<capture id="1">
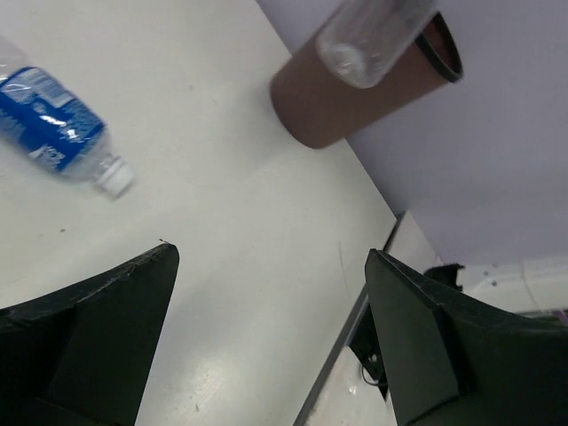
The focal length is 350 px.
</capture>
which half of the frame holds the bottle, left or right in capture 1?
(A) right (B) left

(B)

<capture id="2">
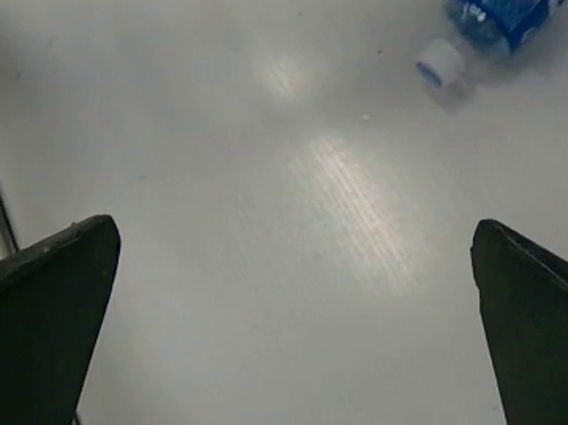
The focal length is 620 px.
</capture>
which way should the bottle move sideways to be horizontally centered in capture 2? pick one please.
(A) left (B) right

(A)

